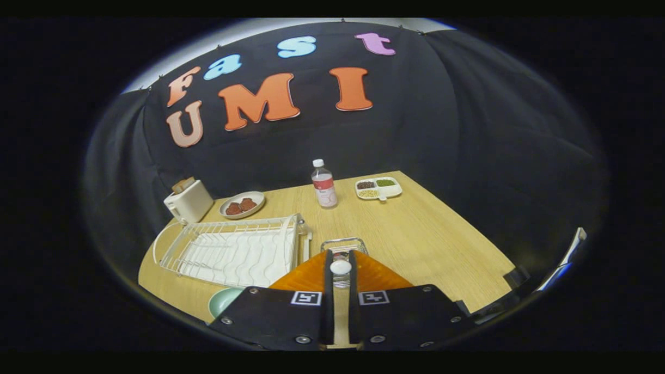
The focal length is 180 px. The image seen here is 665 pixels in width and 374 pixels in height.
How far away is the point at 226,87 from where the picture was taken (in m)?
0.599

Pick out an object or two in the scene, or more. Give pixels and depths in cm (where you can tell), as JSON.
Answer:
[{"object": "water bottle", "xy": [324, 184]}, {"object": "white wire dish rack", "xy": [232, 252]}, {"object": "white spoon", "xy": [340, 267]}, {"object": "wooden table", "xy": [428, 233], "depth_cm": 35.8}, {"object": "small wire basket", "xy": [343, 244]}, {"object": "pale green plate", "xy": [224, 300], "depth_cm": 22.5}]

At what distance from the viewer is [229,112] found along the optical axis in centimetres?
66.6

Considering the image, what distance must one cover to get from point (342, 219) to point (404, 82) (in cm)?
76.4

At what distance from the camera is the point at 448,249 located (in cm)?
29.4

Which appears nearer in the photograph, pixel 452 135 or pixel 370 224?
pixel 370 224

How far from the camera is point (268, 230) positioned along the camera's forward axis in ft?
1.521

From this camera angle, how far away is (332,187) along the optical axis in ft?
1.699

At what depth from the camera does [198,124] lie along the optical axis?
66.6cm

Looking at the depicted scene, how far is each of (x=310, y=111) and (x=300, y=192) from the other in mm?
405

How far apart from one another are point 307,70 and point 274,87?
0.549ft

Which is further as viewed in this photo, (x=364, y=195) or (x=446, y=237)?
(x=364, y=195)

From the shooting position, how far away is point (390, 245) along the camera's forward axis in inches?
13.86

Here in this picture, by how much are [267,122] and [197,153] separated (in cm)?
43.8

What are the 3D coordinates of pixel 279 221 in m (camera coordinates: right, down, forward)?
(-0.137, 0.101, 0.434)

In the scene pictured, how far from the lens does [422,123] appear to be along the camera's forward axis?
754 mm

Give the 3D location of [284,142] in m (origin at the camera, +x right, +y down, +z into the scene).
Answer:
(-0.217, -0.227, 0.758)
